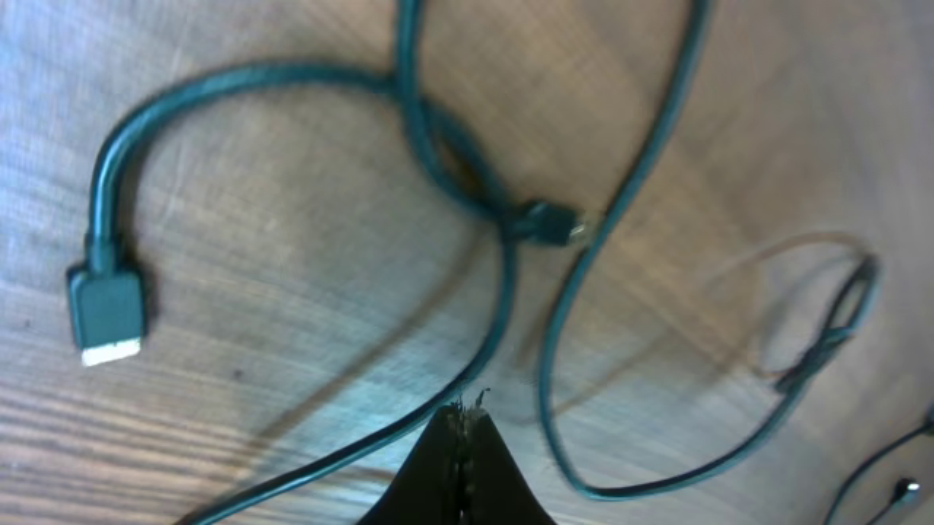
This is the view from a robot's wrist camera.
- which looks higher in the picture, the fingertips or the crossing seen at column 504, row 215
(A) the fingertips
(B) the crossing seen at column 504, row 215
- B
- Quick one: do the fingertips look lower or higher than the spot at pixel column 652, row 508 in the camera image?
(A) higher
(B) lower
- A
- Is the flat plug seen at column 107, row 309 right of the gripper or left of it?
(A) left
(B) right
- A
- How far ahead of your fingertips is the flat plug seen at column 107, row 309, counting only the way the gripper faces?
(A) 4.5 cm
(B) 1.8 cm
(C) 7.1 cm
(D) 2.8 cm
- D
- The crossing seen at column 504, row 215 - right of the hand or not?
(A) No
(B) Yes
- B
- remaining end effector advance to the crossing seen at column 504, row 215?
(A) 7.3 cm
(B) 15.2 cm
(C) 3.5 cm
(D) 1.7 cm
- A
